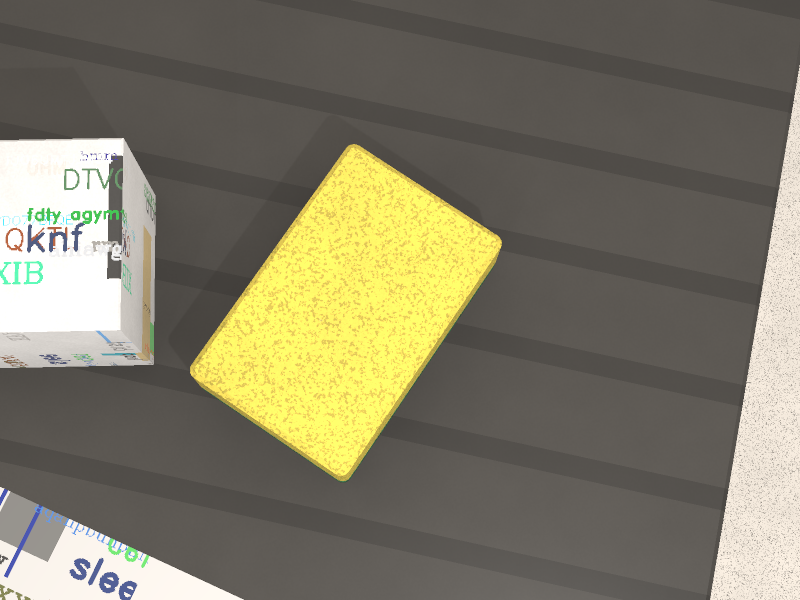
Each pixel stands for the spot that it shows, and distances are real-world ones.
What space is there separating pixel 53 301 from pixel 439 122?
175 millimetres

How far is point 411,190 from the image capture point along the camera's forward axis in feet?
1.697

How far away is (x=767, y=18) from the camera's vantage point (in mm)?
570

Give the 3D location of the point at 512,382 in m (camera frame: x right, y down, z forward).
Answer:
(0.043, 0.032, 0.538)

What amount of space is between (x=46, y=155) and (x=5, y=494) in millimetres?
134

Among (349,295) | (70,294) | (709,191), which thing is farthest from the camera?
(709,191)

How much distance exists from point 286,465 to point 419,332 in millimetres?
75

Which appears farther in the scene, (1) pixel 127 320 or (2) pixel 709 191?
(2) pixel 709 191

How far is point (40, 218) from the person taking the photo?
0.473 metres

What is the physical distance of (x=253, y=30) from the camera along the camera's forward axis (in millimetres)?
566

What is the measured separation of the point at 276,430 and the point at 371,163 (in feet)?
0.343

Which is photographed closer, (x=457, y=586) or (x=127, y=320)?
(x=127, y=320)

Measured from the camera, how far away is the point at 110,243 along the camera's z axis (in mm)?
472

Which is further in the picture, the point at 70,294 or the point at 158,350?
the point at 158,350

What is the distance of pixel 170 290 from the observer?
1.782ft

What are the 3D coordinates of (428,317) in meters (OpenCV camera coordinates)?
(0.010, 0.006, 0.507)

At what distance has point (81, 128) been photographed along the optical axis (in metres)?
0.556

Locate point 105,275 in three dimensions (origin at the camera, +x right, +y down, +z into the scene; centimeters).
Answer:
(-9.9, -0.8, 46.9)

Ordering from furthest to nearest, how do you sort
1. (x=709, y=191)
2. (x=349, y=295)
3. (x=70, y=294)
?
(x=709, y=191)
(x=349, y=295)
(x=70, y=294)

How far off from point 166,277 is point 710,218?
0.214 meters

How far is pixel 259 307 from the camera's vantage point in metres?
0.507

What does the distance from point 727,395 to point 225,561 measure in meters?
0.201

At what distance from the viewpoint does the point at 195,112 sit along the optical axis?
1.832ft
